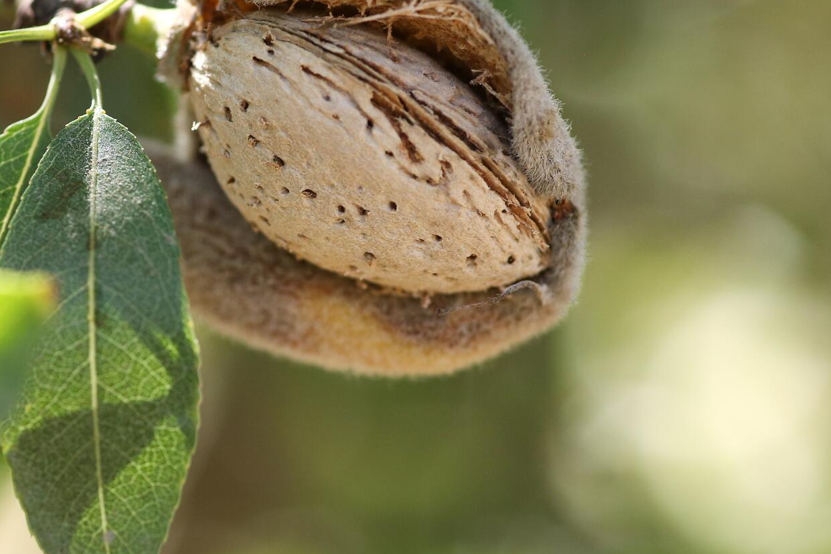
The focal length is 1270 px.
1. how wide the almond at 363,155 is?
2.0 centimeters
